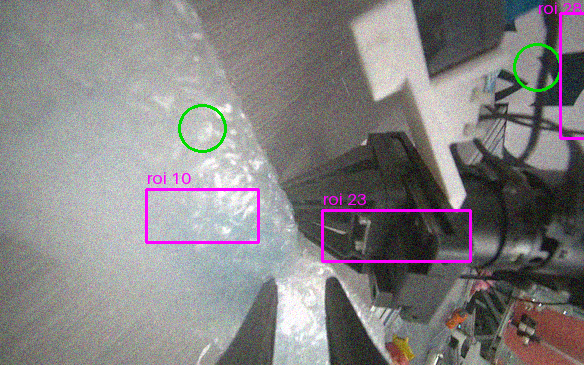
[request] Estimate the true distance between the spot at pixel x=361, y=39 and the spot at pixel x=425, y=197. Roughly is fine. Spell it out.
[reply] Seventy-two millimetres.
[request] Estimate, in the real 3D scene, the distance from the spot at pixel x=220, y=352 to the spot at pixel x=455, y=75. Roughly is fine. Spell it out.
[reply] Two hundred nineteen millimetres.
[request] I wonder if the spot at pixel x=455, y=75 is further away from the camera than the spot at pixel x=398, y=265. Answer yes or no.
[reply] No.
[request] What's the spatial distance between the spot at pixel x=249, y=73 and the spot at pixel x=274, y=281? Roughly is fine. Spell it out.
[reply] One hundred ten millimetres.
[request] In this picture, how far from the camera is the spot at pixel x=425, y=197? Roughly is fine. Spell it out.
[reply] Ninety-eight millimetres.
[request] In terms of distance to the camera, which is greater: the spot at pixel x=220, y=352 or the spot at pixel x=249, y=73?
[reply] The spot at pixel x=220, y=352.
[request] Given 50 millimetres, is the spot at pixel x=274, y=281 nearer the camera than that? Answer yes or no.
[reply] No.
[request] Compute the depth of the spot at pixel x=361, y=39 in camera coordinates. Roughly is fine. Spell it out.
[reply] Seventy-two millimetres.
